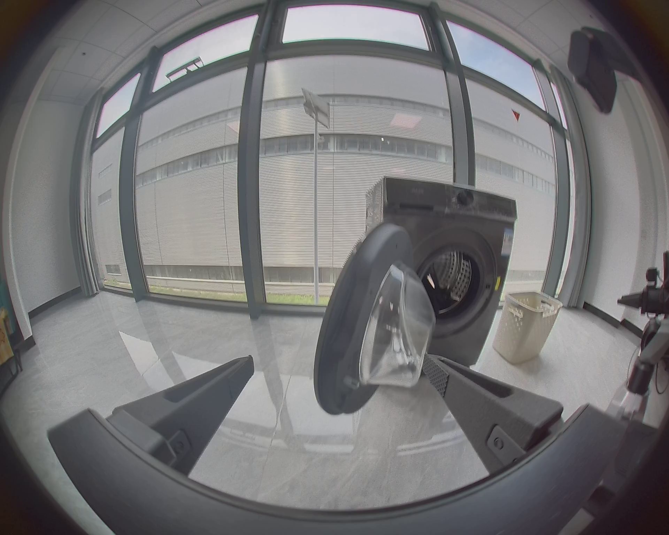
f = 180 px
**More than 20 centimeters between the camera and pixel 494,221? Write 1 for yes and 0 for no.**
1

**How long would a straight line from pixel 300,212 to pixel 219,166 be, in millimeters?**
~720 millimeters

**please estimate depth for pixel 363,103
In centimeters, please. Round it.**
Depth: 97 centimeters.

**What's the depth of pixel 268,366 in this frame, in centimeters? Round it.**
About 81 centimeters from the camera.

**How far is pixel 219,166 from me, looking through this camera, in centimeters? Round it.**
About 109 centimeters from the camera.

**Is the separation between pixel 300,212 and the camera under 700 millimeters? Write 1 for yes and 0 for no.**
0

